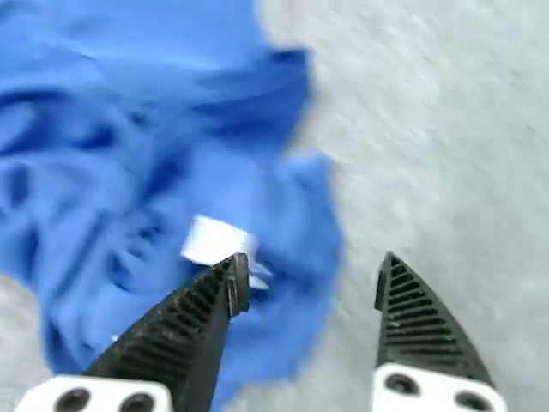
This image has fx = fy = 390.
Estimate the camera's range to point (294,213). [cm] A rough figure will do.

21cm

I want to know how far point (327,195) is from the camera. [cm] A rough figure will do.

21cm

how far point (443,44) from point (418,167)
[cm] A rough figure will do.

7cm

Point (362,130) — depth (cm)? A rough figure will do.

21cm

